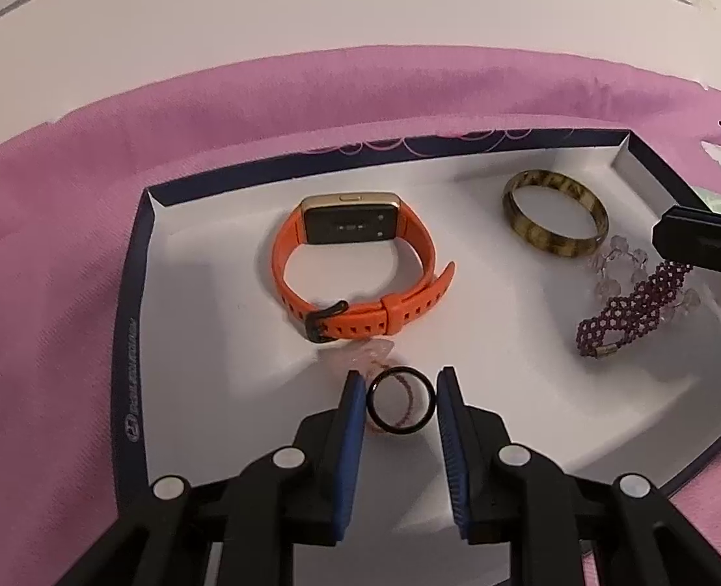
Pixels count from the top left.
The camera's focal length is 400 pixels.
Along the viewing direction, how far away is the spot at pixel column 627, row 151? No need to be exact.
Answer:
That's 22 cm.
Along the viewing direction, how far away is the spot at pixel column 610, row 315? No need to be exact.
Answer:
That's 15 cm.
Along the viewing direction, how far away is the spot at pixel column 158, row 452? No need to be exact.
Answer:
That's 12 cm.
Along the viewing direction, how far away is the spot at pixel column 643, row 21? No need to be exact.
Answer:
That's 24 cm.
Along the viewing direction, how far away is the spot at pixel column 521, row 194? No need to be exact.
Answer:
That's 21 cm.
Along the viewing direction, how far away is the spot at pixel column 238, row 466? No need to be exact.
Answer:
That's 12 cm.
